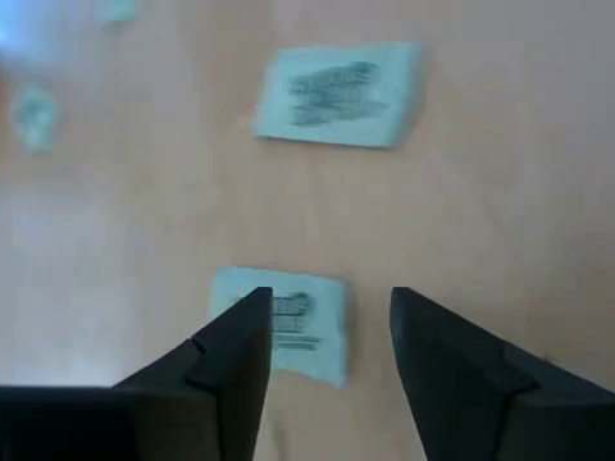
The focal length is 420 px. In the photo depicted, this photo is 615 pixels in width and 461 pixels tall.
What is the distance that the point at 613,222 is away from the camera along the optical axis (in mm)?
109

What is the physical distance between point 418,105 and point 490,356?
0.094 m

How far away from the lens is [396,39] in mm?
147

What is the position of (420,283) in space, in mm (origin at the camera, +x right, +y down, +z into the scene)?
(35, 17, 132)

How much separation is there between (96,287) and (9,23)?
0.271 meters

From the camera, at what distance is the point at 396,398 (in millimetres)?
130

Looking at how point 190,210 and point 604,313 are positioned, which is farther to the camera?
point 190,210

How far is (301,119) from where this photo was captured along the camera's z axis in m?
0.163

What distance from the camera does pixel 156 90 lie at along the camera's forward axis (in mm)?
215

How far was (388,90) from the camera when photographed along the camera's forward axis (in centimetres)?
14.6

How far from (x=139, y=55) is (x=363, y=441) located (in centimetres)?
22.1

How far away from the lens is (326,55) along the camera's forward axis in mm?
162

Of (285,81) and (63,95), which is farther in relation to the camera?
(63,95)

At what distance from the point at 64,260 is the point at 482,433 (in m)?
0.249

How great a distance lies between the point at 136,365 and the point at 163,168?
0.320ft

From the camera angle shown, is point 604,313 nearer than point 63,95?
Yes

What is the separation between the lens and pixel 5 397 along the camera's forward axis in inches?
1.32

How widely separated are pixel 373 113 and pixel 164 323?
130 mm

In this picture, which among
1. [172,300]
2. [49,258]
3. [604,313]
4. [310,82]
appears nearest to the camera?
[604,313]

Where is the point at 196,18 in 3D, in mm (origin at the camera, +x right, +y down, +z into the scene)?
(-56, -106, 205)

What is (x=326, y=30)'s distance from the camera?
0.163 meters

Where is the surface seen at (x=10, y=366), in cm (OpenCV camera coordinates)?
(-19.6, 9.0, 25.9)

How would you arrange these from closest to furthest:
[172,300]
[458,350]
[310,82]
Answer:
[458,350]
[310,82]
[172,300]
